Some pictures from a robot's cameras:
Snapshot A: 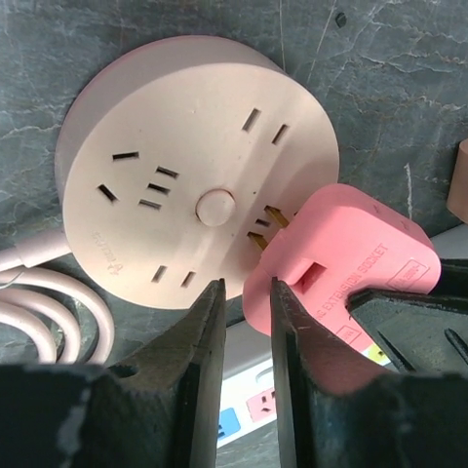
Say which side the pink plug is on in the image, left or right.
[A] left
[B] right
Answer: B
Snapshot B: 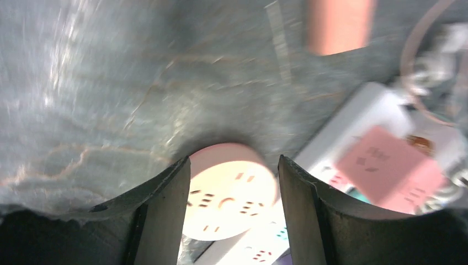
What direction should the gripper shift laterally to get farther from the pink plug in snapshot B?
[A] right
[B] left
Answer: B
